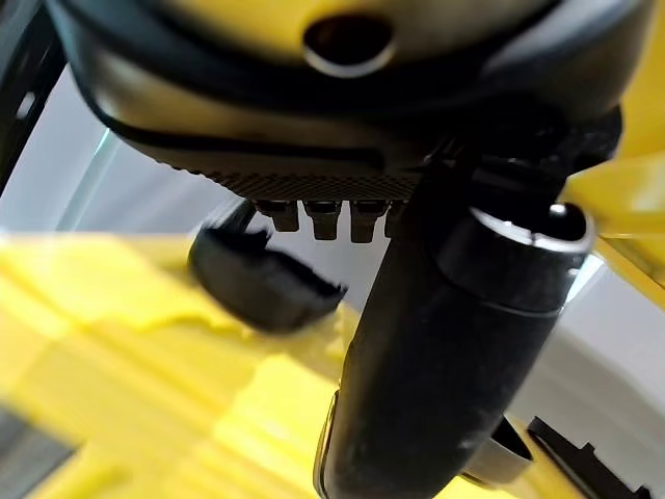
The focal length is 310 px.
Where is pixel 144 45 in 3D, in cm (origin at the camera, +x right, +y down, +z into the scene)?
(-2.8, -3.0, 4.2)

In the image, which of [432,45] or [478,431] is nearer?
[432,45]

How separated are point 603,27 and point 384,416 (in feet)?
0.24

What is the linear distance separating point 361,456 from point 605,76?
88mm

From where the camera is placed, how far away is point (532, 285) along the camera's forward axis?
1.96 inches

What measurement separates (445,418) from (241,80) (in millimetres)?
70

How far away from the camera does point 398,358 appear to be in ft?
0.20

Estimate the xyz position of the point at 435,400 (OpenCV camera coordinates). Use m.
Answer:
(0.017, 0.027, 0.062)

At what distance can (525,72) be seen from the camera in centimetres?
4.3

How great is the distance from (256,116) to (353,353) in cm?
5.4

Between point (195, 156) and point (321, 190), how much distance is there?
0.096 ft

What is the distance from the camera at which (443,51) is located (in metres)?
0.04

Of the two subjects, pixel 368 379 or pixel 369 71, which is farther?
pixel 368 379

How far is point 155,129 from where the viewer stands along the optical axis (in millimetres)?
54

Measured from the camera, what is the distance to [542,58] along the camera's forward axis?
41mm

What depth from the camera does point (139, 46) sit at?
0.138ft

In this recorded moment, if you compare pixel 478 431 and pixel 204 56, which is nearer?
pixel 204 56

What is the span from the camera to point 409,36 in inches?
1.62

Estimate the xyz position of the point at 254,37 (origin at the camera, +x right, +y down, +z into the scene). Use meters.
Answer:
(-0.012, -0.030, 0.041)

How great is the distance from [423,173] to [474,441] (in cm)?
5.6

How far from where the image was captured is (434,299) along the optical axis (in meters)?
0.06
